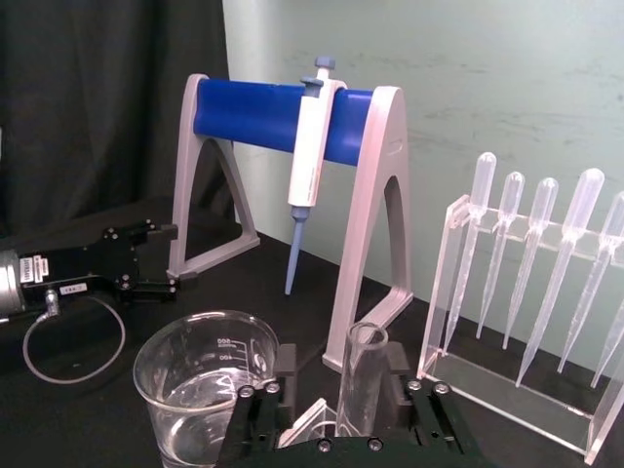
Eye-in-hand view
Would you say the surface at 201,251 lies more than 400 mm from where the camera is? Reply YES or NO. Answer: YES
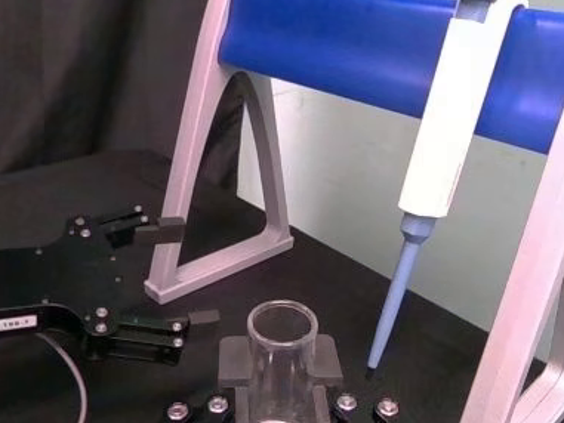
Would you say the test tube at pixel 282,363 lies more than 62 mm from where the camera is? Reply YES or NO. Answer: YES
